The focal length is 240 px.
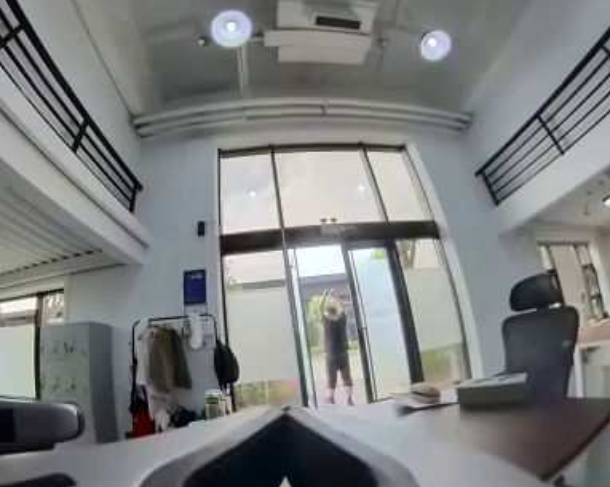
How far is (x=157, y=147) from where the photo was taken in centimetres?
372.8

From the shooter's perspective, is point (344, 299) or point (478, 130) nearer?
point (344, 299)

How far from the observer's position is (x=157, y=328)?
2238mm

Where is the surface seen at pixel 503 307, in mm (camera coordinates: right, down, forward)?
(3080, 839, 3056)

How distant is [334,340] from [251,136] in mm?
3521

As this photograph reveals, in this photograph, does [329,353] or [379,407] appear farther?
[329,353]

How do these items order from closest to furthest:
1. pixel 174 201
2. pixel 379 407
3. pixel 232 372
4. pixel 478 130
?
pixel 379 407
pixel 232 372
pixel 174 201
pixel 478 130

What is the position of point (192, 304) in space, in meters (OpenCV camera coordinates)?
(-1.396, 0.719, 2.701)

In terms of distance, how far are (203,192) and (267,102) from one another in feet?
5.718

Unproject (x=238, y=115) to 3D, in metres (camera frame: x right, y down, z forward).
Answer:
(-1.030, -2.105, 3.707)

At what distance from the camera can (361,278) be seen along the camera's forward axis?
3.357 metres

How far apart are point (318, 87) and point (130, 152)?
3.501 metres

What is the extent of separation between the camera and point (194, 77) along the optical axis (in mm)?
3838

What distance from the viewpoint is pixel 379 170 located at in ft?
14.012

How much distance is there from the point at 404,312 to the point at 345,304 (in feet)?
2.801

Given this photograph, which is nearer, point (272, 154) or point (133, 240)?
point (133, 240)

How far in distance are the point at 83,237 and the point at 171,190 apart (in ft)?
5.133

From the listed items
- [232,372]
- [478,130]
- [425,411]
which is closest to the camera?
[425,411]

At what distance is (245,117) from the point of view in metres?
3.771

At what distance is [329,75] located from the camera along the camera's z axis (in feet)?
13.914

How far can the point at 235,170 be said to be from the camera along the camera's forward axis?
396.7 centimetres

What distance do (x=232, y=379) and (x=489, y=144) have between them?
5.475 metres

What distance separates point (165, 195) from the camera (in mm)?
3347
